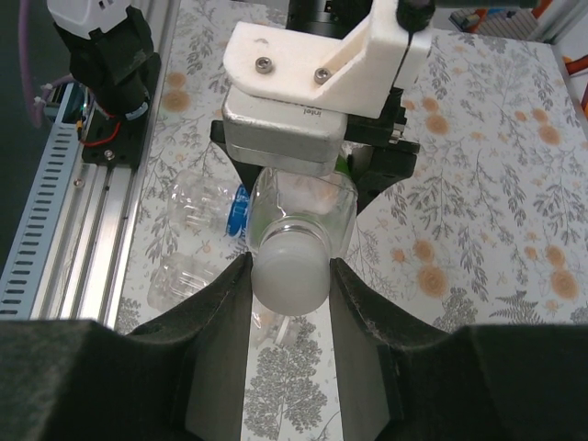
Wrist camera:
(1) Find the depth of the spot at pixel column 456, row 208. Use centimetres. No need to be exact. Leave out the unit.
Solution: 52
(2) Identify the one closer to the camera: the white cap at column 288, row 262 or the spot at pixel column 569, row 246.
Solution: white cap at column 288, row 262
(3) Is the spot at pixel column 36, row 216 more distant from the camera than 30 centimetres? Reply YES or NO.
Solution: YES
(4) the depth at the spot at pixel column 32, row 383? Use centimetres. No need to be exact. Leave out the unit.
Solution: 3
(5) How much extra distance from the camera does the spot at pixel column 189, row 74 have compared with the spot at pixel column 349, row 277? Use centimetres. No need to be exact. Leave out the unit.
Solution: 43
(6) What is the distance between the white cap at column 288, row 262 and the spot at pixel column 456, row 208, measured point to point? Use centimetres. No need to be exact. Leave out the unit.
Solution: 45
(7) Please tell me the depth of the spot at pixel column 65, row 79 as seen from the camera. Use centimetres. No need to be exact. Leave out the unit.
Solution: 51
(8) What is the direct line distance between the spot at pixel column 65, row 79 and the spot at pixel column 189, row 74? Use centimetres. No need to be exact. Leave out the unit.
Solution: 17
